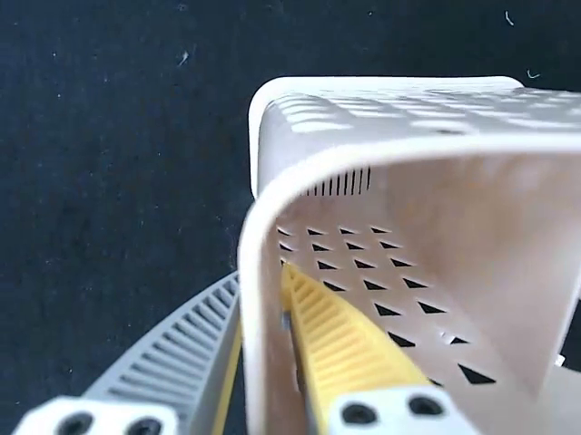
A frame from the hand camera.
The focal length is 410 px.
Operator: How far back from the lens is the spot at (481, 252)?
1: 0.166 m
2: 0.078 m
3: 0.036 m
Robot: 1: 0.166 m
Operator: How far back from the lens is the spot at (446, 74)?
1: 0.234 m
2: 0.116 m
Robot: 1: 0.234 m
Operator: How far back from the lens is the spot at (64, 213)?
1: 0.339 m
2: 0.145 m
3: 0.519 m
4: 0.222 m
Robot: 4: 0.222 m
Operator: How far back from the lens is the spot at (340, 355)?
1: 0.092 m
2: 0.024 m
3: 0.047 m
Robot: 1: 0.092 m
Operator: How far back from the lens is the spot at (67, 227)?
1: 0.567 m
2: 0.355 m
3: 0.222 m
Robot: 3: 0.222 m
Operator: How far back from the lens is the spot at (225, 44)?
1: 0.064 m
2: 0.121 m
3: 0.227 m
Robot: 3: 0.227 m
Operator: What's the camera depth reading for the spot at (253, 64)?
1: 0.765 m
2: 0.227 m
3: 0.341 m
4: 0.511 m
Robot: 2: 0.227 m
